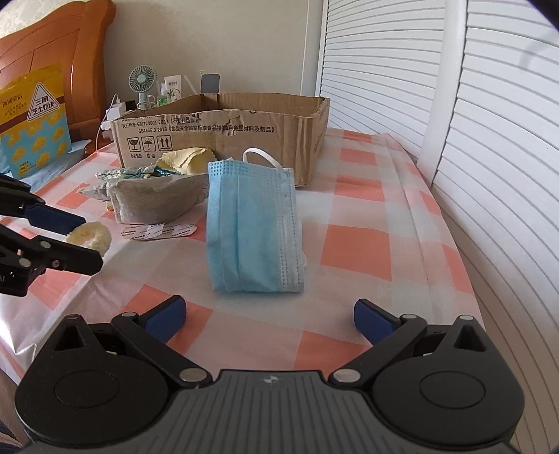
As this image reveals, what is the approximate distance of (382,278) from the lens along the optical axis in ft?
0.573

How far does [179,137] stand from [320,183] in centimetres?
16.7

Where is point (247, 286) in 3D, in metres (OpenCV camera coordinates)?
(-0.016, 0.029, 0.158)

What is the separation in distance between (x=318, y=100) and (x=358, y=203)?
265 mm

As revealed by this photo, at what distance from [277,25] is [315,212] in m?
0.996

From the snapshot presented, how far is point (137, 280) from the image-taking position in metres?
0.166

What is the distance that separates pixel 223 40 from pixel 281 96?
68.0 centimetres

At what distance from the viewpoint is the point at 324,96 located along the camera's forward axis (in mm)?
886

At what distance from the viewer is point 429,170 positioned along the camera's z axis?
366 mm

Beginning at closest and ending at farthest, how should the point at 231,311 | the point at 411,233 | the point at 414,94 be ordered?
the point at 231,311 → the point at 411,233 → the point at 414,94

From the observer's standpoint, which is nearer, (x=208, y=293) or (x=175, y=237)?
(x=208, y=293)

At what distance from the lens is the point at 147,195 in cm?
18.8

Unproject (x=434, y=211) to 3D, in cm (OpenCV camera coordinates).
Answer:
(18.0, -3.1, 25.1)

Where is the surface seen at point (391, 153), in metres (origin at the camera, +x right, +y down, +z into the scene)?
(0.205, -0.150, 0.403)

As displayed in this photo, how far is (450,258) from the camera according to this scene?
192 millimetres

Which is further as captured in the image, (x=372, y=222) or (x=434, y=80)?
(x=434, y=80)

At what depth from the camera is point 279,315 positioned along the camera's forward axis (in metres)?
0.151

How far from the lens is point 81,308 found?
0.139 metres

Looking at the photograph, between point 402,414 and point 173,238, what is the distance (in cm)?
20.2

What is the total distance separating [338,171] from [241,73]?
0.858 metres

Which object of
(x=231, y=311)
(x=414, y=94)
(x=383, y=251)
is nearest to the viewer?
(x=231, y=311)

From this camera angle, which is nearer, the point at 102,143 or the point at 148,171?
the point at 148,171

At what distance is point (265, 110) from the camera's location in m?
0.449
